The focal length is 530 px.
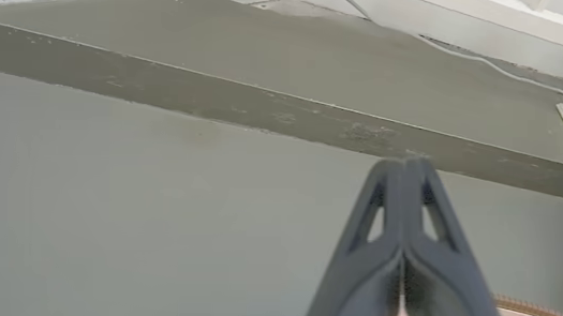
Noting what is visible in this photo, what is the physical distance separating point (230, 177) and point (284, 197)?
0.077 metres

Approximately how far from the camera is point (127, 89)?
2.547ft

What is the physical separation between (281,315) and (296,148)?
0.912 ft

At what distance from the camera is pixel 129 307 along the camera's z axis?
56.8cm

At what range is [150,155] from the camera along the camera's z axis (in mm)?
725

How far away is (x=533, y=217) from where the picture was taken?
79.0 cm

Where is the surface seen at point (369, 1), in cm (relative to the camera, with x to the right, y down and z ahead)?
(16.9, -30.3, 99.5)

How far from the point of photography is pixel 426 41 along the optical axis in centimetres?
100.6

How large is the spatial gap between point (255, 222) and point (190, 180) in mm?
103

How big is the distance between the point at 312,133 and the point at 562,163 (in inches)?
16.36

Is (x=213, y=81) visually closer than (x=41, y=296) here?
No

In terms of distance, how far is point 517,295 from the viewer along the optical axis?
0.665 meters

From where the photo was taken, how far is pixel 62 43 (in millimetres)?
741

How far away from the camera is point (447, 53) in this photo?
994 millimetres

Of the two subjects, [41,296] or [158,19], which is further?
[158,19]

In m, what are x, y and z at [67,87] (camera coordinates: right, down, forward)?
(-0.289, -0.098, 0.784)

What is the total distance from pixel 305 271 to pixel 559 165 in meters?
0.475

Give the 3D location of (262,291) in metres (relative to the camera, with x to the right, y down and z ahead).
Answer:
(-0.019, 0.151, 0.606)

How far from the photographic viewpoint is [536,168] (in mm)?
808

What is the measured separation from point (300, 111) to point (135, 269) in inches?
12.45
